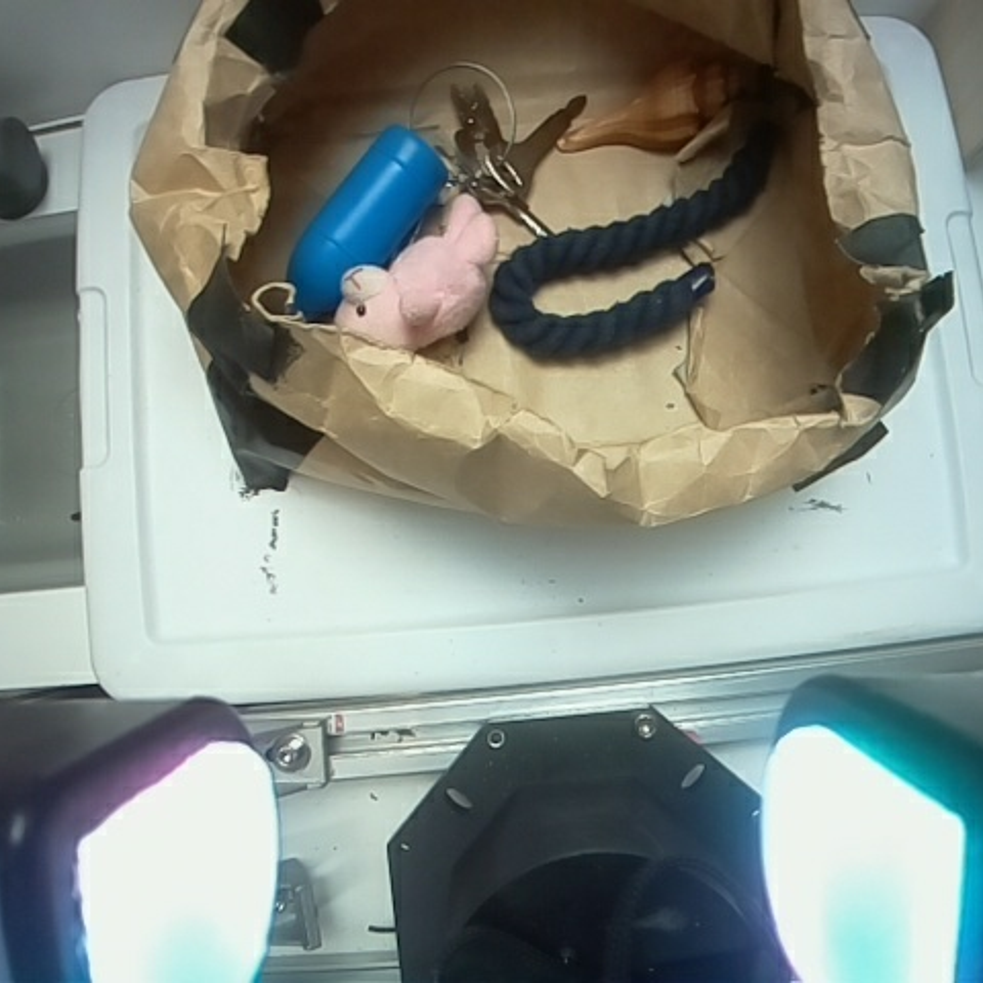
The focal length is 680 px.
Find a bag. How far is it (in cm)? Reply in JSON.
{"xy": [752, 398], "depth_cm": 28.7}
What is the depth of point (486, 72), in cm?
29.2
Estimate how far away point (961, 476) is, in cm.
28.3
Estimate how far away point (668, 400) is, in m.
0.29
